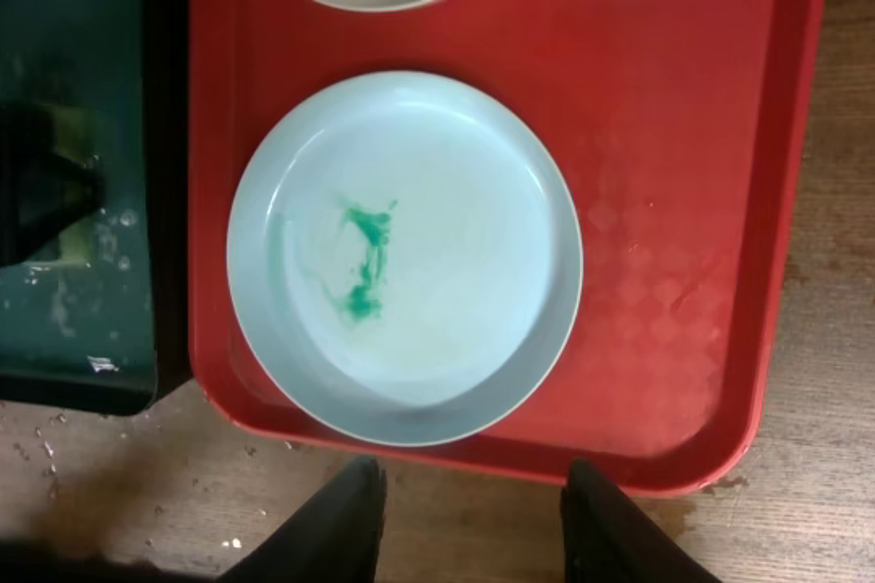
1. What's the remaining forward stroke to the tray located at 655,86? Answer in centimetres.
Around 19.8 centimetres.
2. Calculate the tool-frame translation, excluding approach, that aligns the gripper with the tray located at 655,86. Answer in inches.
Right: 3.5 inches, then up: 2.2 inches.
